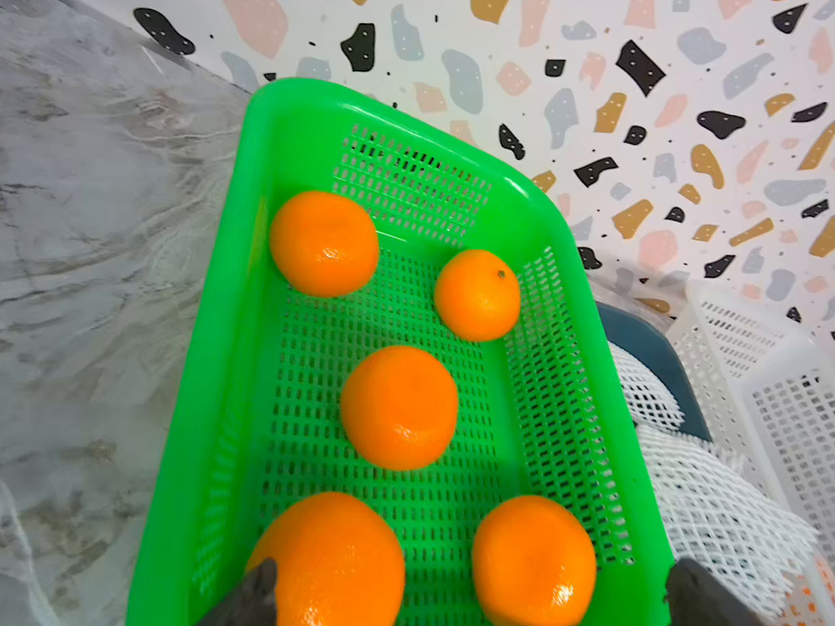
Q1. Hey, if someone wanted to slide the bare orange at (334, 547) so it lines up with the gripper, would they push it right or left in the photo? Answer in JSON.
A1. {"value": "right"}

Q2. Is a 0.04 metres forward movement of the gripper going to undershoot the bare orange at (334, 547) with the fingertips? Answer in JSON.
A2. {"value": true}

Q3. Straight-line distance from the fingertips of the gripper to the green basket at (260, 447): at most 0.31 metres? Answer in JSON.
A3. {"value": true}

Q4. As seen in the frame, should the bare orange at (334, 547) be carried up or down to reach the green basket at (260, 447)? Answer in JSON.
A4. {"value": "up"}

